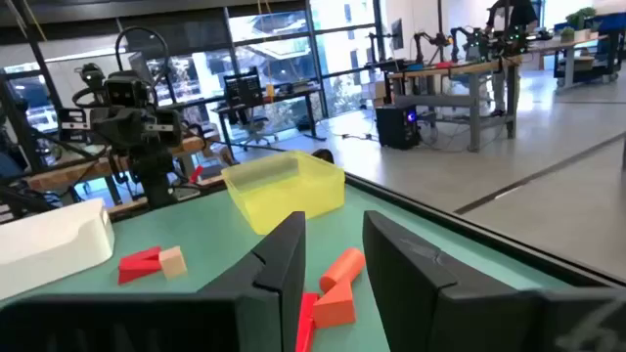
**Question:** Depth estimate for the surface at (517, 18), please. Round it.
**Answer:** That's 3.33 m.

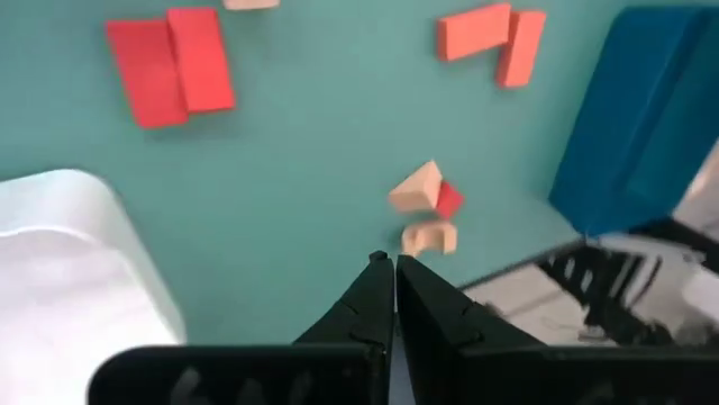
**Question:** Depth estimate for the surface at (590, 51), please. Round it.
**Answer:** That's 0.36 m.

